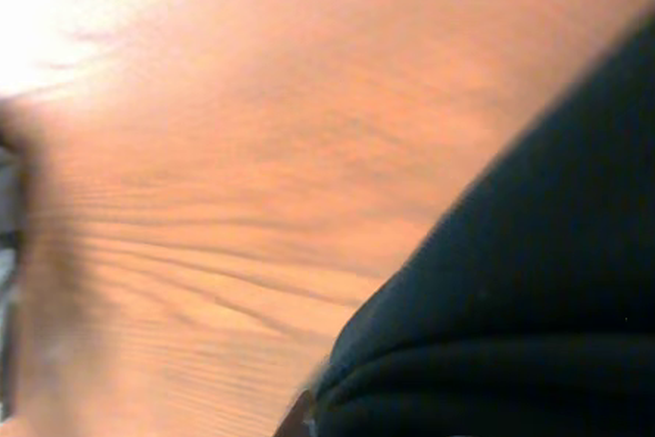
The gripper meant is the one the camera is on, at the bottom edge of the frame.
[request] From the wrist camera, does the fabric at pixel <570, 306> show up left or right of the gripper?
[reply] My answer: right.
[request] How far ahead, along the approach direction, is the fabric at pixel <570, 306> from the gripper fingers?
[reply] The fabric at pixel <570, 306> is 5.8 centimetres ahead.
